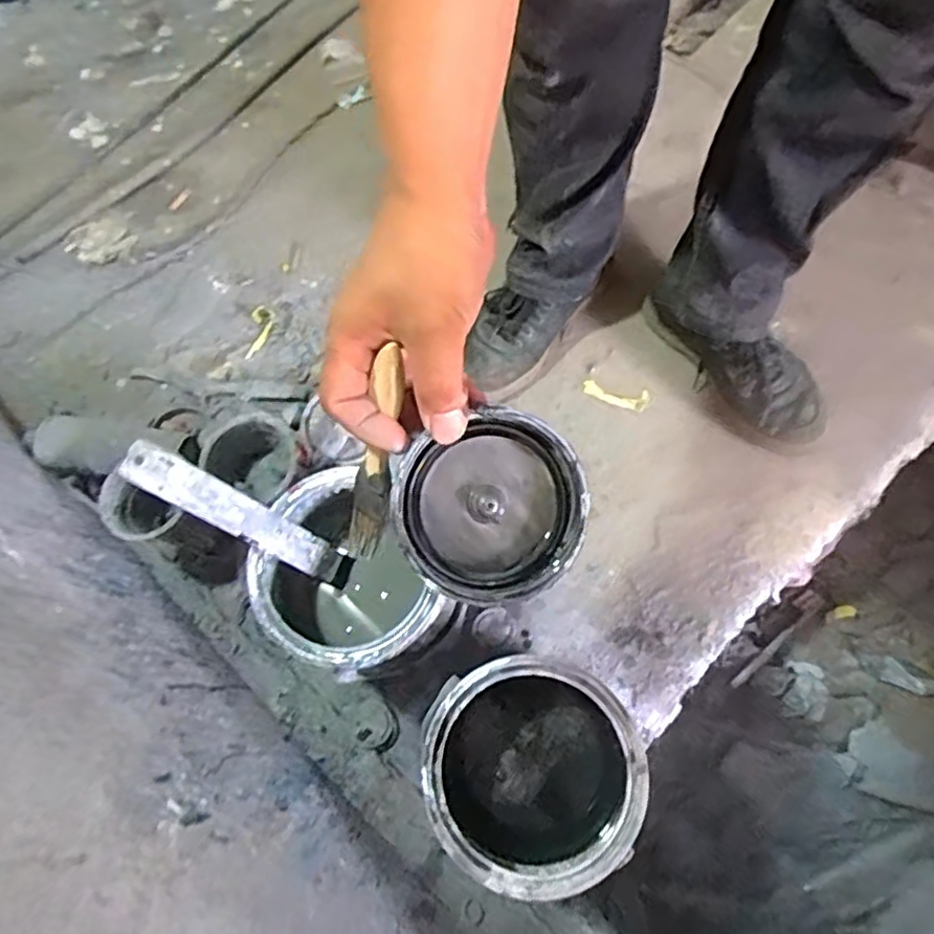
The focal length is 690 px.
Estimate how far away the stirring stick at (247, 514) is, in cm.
55.7
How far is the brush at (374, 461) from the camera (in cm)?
37.9
